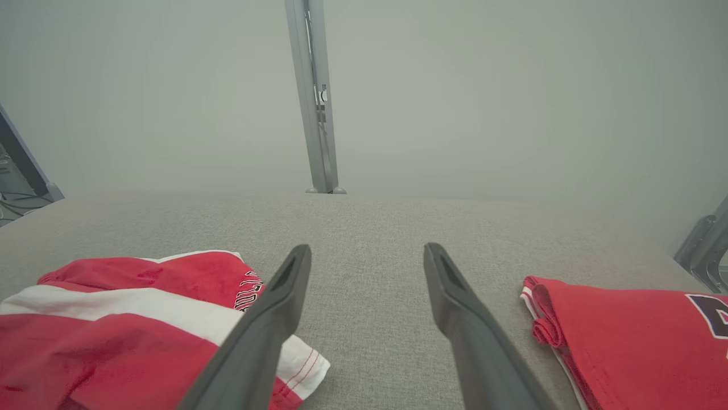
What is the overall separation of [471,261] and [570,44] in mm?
524

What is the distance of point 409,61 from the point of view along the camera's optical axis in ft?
1.94

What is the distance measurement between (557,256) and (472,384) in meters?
0.33

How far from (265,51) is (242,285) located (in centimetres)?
58.1

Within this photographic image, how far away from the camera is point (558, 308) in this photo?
212 millimetres

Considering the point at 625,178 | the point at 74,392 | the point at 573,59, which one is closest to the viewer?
the point at 74,392

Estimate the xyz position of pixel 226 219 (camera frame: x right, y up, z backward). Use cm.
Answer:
(-19.8, 1.2, -40.5)

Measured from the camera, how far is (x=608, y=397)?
16.5cm

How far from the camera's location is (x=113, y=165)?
85.8 centimetres

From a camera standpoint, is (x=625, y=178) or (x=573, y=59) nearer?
(x=573, y=59)

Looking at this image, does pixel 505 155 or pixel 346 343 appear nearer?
pixel 346 343

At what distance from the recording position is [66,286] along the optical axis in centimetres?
21.3

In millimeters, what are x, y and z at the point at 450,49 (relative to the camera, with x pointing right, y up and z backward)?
(177, 363, -564)

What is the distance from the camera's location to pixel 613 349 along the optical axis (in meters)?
0.19

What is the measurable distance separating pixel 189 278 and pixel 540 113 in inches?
27.86

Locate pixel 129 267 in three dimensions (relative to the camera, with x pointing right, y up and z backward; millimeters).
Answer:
(-234, -40, -276)

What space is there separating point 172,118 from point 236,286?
710 mm

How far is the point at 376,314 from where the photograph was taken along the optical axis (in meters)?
0.25

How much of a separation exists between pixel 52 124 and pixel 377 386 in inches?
47.55

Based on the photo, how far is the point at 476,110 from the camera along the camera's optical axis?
2.032 feet

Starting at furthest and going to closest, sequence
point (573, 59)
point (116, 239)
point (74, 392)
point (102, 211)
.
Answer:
1. point (573, 59)
2. point (102, 211)
3. point (116, 239)
4. point (74, 392)

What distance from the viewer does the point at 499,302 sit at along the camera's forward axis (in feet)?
0.86

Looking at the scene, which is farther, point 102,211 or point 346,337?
point 102,211
